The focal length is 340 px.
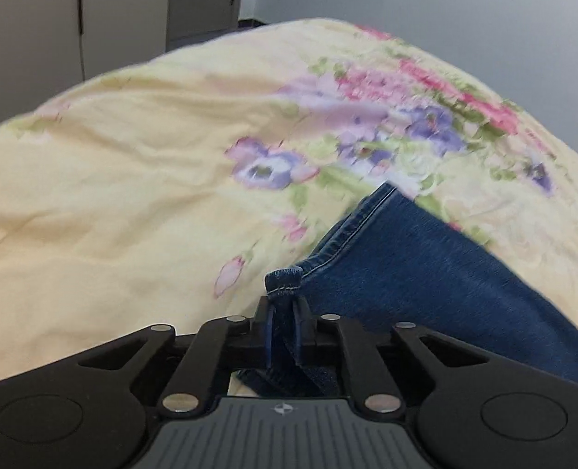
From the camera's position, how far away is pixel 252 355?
0.315ft

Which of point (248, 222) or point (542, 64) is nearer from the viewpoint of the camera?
point (248, 222)

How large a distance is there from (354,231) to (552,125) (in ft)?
5.819

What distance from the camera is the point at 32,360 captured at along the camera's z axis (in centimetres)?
13.3

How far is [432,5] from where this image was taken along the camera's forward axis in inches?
55.69

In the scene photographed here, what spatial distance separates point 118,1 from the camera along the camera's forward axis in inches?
39.86

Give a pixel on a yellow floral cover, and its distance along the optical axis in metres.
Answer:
[120, 172], 0.225 metres

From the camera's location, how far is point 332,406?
6.2 centimetres

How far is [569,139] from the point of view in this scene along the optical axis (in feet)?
4.111

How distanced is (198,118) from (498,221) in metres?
0.299

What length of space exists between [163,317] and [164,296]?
0.013 metres

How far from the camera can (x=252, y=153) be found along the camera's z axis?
28.6 centimetres

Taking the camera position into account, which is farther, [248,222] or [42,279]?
[248,222]

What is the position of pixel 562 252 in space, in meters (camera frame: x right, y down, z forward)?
(0.308, 0.024, 0.297)

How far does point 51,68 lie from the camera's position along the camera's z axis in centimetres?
97.9

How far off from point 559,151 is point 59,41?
1.571 meters

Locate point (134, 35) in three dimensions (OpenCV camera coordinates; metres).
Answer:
(-0.660, -0.847, 1.184)
